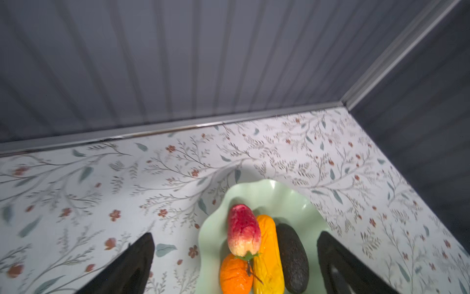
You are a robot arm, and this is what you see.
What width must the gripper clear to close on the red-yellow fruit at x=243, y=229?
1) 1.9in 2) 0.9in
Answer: 1
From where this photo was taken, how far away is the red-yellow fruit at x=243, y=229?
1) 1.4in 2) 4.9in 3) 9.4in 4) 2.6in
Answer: 3
